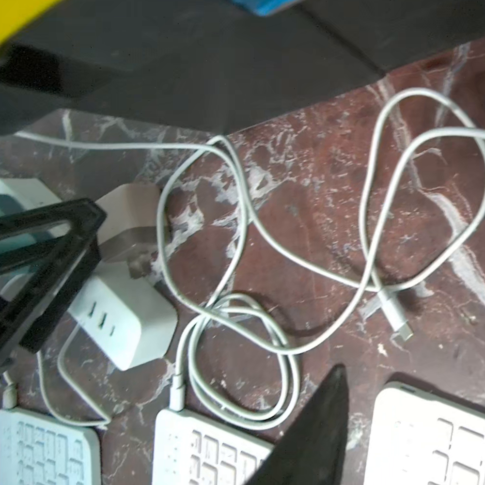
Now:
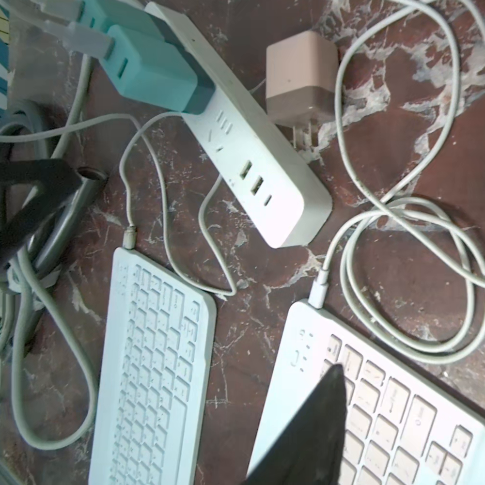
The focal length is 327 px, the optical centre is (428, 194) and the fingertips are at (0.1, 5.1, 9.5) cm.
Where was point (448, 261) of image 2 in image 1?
[259, 341]
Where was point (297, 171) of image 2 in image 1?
[141, 296]
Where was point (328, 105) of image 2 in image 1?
[152, 238]
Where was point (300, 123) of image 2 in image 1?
[132, 257]
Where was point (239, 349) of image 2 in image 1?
[124, 472]
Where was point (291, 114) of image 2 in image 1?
[120, 253]
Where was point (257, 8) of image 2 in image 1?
[95, 164]
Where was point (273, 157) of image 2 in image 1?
[112, 292]
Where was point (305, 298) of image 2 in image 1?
[167, 405]
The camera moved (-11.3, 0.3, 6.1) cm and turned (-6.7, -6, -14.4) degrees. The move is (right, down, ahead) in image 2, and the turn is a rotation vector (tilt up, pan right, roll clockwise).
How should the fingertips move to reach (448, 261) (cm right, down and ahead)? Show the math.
Same point in image 1: (259, 341)
Lens distortion: small
Corrected for the turn = (259, 341) rotated by (6.7, 6, 14.4) degrees = (282, 254)
Disparity in x = 282 − 448 = -166 px
Pixels from centre = 282 − 428 = -146 px
Depth = (focal length × move right − pixels from centre × move ahead) ÷ disparity = (327 × (-11.3) − (-146) × 6.1) ÷ (-166) = (-3695.1 − (-890.6)) ÷ (-166) = -2804.5 ÷ (-166) = 16.9 cm
Right of the camera ≈ 1.1 cm
Down from the camera ≈ 3.2 cm
From the fingertips = (right, down, depth) − fingertips = (1.1, 3.2, 16.9) − (0.1, 5.1, 9.5) = (1.0, -1.9, 7.4) cm
Between the fingers? no
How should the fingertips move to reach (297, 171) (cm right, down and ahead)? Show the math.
Same point in image 1: (141, 296)
Lens distortion: small
Corrected for the turn = (141, 296) rotated by (6.7, 6, 14.4) degrees = (191, 187)
Disparity in x = 191 − 297 = -106 px
Pixels from centre = 191 − 428 = -237 px
Depth = (focal length × move right − pixels from centre × move ahead) ÷ disparity = (327 × (-11.3) − (-237) × 6.1) ÷ (-106) = (-3695.1 − (-1445.7)) ÷ (-106) = -2249.4 ÷ (-106) = 21.2 cm
Right of the camera = (x − centre x) × depth ÷ focal length = (297 − 428) × 21.2 ÷ 327 = -8.5 cm
Down from the camera = (y − centre y) × depth ÷ focal length = (171 − 194) × 21.2 ÷ 327 = -1.5 cm
From the fingertips = (right, down, depth) − fingertips = (-8.5, -1.5, 21.2) − (0.1, 5.1, 9.5) = (-8.6, -6.6, 11.7) cm
Between the fingers? no
